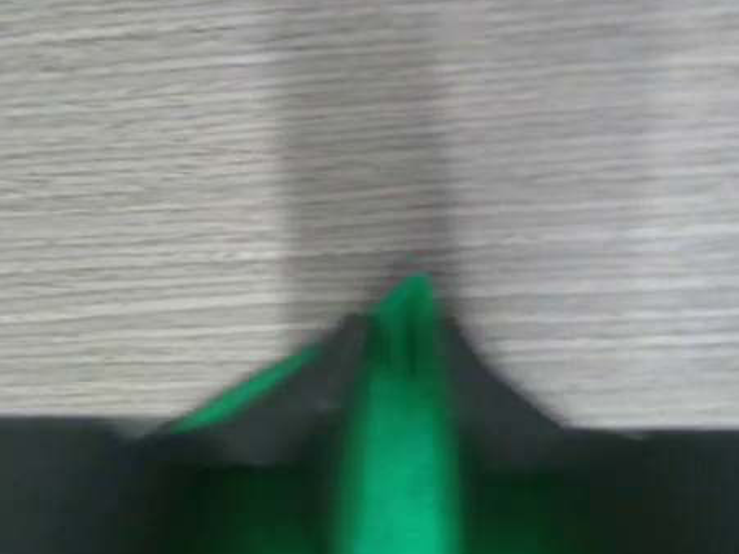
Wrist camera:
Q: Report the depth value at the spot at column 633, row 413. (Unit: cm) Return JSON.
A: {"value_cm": 15.2}
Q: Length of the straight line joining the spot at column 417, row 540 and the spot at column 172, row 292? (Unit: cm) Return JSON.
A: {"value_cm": 8.7}
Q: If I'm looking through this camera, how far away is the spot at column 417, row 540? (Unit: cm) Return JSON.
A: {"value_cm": 16.5}
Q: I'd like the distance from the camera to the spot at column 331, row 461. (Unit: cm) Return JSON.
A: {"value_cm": 7.5}
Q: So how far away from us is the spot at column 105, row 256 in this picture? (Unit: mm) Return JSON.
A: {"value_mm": 156}
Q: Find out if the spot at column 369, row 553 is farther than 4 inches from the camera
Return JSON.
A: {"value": true}
